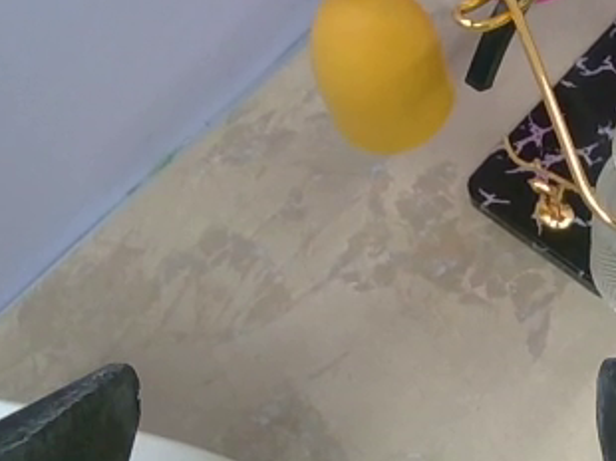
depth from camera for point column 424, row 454 0.517 m
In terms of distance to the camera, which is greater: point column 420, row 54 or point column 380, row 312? point column 380, row 312
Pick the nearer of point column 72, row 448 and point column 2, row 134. point column 72, row 448
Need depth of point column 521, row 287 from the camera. 0.546 m
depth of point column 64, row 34 0.573 m
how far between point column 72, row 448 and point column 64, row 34 0.500 m
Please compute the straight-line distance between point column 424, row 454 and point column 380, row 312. 0.108 m
